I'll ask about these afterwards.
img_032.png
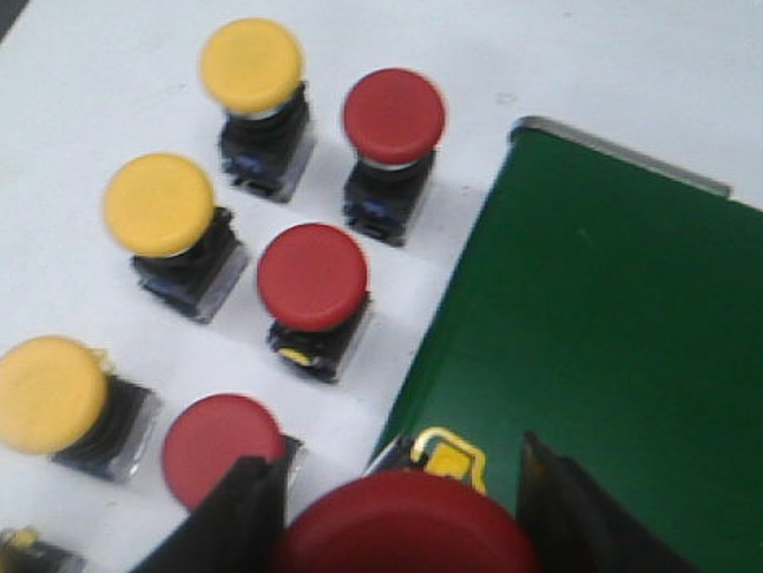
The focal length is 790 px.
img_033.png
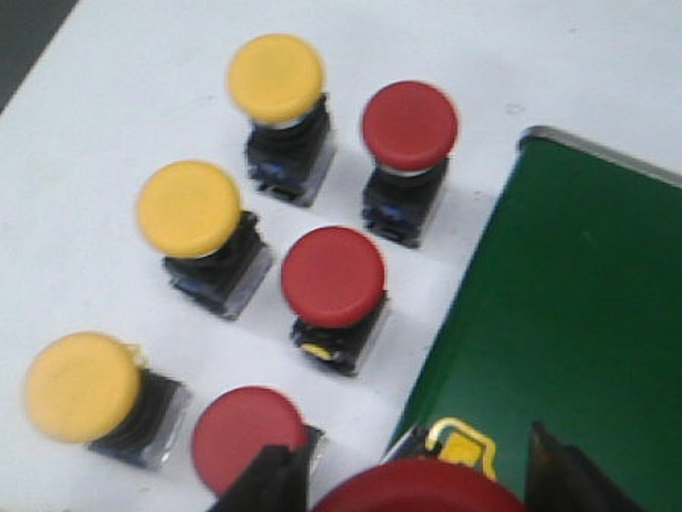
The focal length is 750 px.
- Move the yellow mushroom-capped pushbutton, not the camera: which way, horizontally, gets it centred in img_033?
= right
